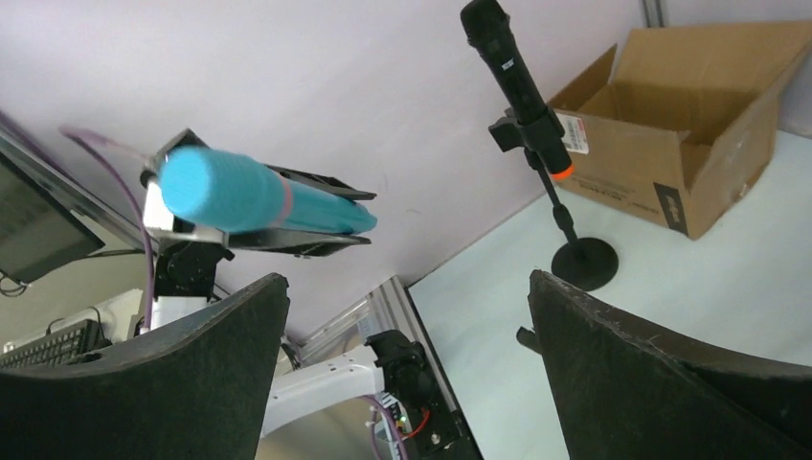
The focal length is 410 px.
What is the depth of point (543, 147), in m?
0.507
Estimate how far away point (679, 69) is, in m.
0.704
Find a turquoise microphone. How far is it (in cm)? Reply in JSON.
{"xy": [227, 194], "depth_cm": 21.0}
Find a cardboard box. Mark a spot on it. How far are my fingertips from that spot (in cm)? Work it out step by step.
Where the fingertips would meet: pixel (407, 279), depth: about 14.9 cm
Cardboard box: pixel (669, 139), depth: about 51.4 cm
Forward = object depth - fingertip depth = 51.4 - 14.9 = 36.5 cm
Right of the fingertips: about 32.8 cm
Down from the fingertips: about -13.3 cm
Distance = sqrt(forward^2 + right^2 + down^2) = sqrt(36.5^2 + 32.8^2 + (-13.3)^2) = 50.8 cm
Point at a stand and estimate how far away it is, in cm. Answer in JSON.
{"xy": [584, 259], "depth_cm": 70.4}
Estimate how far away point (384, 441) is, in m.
0.686
